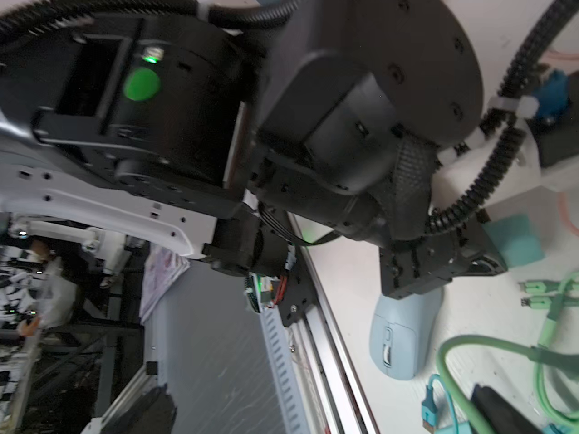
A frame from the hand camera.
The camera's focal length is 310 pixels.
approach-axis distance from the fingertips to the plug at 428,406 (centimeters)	11.4
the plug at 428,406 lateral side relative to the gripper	right
